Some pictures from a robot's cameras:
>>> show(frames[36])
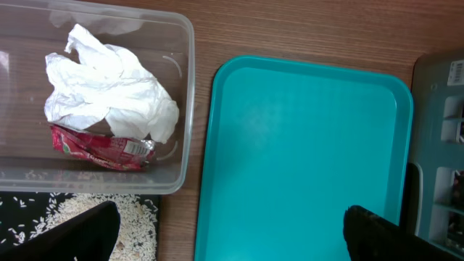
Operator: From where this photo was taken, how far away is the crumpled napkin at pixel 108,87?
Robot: 0.298 m from the camera.
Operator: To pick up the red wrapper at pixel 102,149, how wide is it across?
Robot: About 0.038 m across.
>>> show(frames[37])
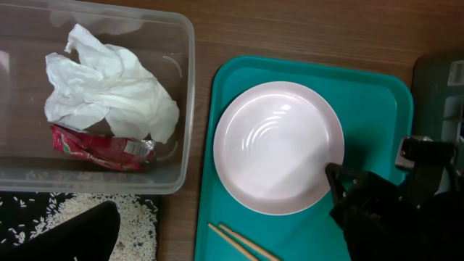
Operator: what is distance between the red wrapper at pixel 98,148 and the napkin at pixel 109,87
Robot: Looks like 0.081 m.
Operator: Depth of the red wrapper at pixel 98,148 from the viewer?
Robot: The camera is 0.305 m from the red wrapper at pixel 98,148.
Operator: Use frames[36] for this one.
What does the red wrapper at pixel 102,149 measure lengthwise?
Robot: Around 0.124 m long.
